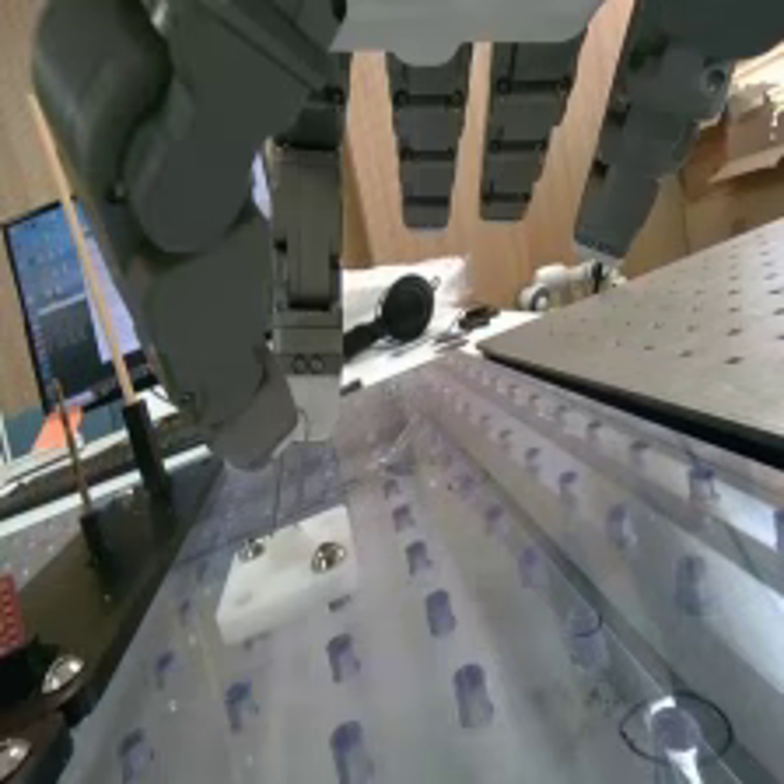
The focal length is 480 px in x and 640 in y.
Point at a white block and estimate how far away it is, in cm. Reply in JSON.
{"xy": [281, 586], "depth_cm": 13.4}
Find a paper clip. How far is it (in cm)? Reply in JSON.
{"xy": [278, 488], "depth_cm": 23.2}
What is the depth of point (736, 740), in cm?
6.9
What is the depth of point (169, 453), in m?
0.775
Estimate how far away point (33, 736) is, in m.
0.111
